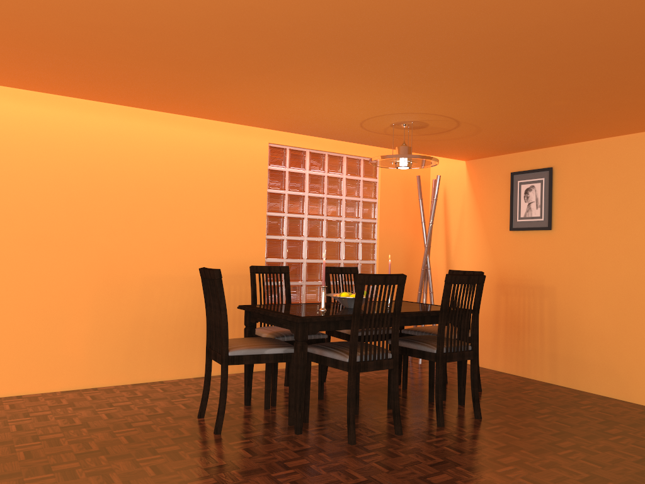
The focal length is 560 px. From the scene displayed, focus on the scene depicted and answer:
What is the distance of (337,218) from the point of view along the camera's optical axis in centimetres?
460

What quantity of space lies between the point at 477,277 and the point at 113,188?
91.8 inches

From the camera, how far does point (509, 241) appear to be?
14.3 feet

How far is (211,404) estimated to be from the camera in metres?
3.24

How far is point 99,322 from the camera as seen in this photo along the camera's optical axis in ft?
11.7

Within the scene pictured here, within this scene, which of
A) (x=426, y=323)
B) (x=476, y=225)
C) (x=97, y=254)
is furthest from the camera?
(x=476, y=225)

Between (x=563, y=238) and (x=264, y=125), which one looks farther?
(x=563, y=238)

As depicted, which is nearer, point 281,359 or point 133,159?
point 281,359

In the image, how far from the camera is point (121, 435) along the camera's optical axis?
8.70 ft

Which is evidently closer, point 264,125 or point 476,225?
point 264,125

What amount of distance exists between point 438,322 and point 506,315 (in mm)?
1620

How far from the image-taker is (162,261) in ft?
12.4

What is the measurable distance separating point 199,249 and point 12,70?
166 centimetres

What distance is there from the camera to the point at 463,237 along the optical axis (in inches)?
188

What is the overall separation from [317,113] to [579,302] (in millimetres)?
2230

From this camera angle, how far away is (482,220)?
4.60 metres

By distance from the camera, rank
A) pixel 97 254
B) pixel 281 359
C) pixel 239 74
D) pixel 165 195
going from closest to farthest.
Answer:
pixel 239 74, pixel 281 359, pixel 97 254, pixel 165 195

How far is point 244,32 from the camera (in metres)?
2.11

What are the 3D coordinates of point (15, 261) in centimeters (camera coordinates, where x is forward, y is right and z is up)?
(330, -182, -11)

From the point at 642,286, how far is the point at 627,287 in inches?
3.7

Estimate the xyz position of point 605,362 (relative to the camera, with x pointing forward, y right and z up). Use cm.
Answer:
(369, 187, -79)

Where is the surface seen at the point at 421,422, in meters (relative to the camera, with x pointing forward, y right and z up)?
(2.99, 0.53, -0.97)

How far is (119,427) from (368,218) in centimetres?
266
